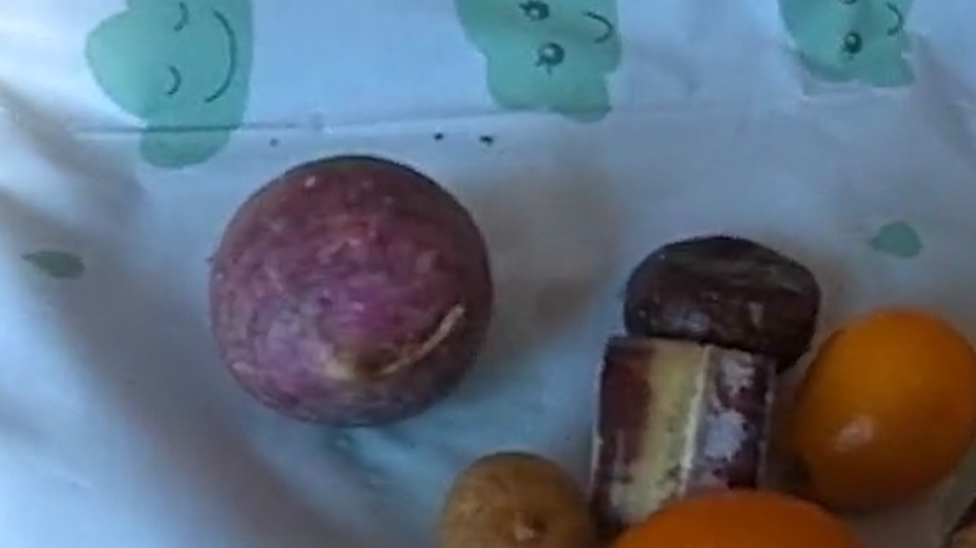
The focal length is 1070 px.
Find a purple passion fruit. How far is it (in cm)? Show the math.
Location: (348, 291)
Edges: (207, 291), (494, 291)
Apparent size = 494 − 207 = 287 px
True size ≈ 5.0 cm
Distance from the camera = focal length × true size ÷ apparent size = 1070 × 5.0 ÷ 287 = 18.6 cm
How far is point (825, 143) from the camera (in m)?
0.254
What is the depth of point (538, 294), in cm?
22.6
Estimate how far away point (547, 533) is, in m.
0.163
